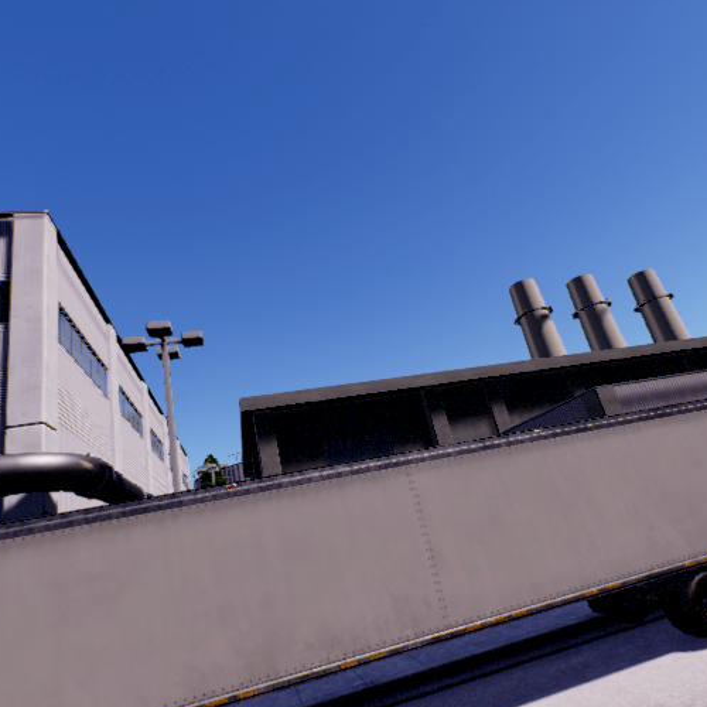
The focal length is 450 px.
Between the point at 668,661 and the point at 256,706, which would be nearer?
the point at 668,661

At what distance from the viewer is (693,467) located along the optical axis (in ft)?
28.7

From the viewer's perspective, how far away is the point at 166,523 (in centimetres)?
636

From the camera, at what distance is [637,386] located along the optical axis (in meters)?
20.6

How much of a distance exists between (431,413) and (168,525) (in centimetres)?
2142

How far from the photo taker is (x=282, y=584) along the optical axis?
6.36m

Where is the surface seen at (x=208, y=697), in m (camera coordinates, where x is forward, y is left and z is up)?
(5.60, 1.90, -4.52)

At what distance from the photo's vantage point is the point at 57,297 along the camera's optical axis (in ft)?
49.9

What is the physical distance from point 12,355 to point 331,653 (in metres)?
12.8

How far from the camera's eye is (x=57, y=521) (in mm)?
6074

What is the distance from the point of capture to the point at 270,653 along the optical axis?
19.6ft

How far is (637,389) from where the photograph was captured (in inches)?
809

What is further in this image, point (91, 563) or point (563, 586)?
point (563, 586)

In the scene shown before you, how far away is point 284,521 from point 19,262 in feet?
44.4

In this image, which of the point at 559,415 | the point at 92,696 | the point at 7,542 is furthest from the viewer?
the point at 559,415

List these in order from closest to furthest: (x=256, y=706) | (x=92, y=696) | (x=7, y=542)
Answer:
(x=92, y=696)
(x=7, y=542)
(x=256, y=706)

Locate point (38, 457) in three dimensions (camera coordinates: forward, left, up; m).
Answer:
(11.31, 8.13, -2.73)

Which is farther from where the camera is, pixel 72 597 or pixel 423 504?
pixel 423 504

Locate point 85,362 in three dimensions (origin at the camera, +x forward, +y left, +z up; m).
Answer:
(18.46, 11.12, -0.46)

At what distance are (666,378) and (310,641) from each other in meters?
21.4

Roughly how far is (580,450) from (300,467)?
17.7 metres

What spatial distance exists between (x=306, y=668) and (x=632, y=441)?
7.06 meters

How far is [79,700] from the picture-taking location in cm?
532
